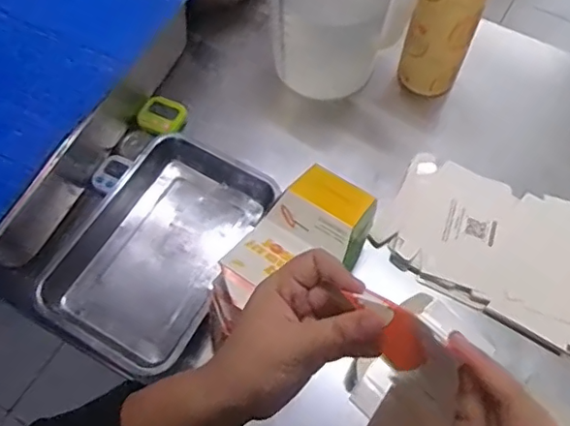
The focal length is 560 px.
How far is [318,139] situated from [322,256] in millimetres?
496

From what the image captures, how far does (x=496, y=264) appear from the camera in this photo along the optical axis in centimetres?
75.7

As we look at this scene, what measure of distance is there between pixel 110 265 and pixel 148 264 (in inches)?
1.95

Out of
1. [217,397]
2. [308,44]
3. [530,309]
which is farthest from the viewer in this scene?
[308,44]

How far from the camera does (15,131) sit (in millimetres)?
1095

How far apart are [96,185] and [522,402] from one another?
2.086 ft

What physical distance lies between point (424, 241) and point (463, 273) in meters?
0.066

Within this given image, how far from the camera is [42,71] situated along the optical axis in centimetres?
105.6

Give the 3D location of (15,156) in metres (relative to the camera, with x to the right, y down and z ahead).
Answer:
(-0.537, -0.113, 1.128)

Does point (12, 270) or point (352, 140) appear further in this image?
point (352, 140)

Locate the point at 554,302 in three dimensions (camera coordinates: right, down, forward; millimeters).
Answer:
(347, 116, 728)

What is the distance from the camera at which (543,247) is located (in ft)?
2.515

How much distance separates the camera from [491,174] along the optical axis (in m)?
0.837

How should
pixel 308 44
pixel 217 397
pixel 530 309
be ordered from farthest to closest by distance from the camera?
1. pixel 308 44
2. pixel 530 309
3. pixel 217 397

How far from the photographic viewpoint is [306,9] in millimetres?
763

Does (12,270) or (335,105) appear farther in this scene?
(335,105)

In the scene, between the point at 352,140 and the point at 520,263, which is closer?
the point at 520,263

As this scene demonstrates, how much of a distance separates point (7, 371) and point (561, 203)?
1.311 metres

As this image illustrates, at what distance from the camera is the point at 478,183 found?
0.815m

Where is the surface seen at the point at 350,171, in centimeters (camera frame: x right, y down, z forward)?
(9.9, -6.2, 85.6)

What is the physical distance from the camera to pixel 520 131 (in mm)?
863

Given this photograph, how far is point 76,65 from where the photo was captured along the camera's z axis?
1.058 metres

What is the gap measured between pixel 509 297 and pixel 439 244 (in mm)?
111
